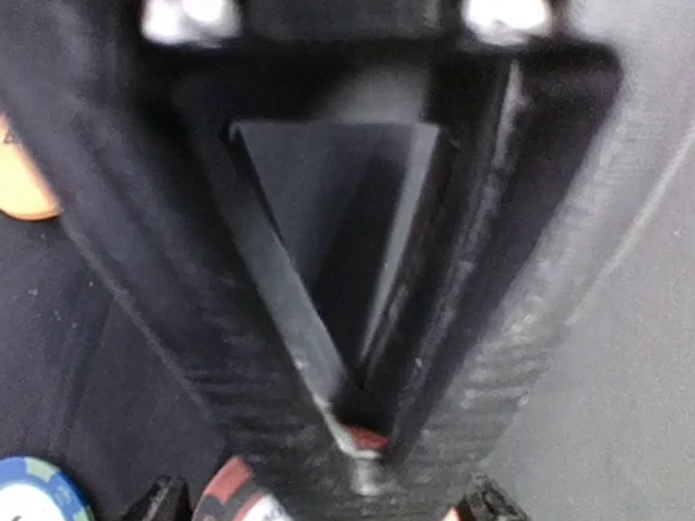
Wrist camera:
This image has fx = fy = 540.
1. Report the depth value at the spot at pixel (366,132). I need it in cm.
About 12.8 cm from the camera.
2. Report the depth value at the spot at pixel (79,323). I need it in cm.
About 11.8 cm from the camera.
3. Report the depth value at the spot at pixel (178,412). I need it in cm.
About 11.0 cm from the camera.
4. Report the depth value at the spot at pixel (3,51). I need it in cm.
About 3.0 cm from the camera.
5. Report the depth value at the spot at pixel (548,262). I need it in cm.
About 4.3 cm from the camera.
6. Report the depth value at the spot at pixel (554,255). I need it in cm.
About 4.3 cm from the camera.
